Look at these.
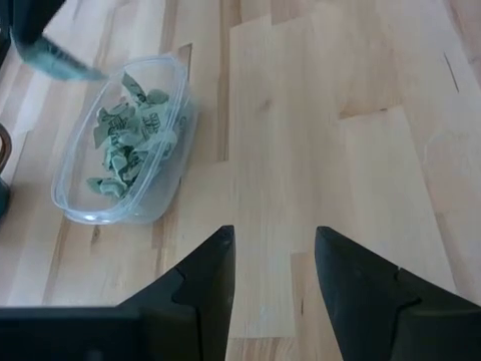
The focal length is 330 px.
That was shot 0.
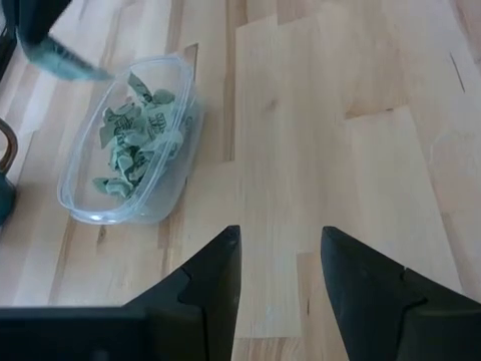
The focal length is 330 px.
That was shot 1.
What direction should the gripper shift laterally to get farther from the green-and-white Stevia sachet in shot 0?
Right

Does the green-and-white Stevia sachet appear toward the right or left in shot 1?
Left

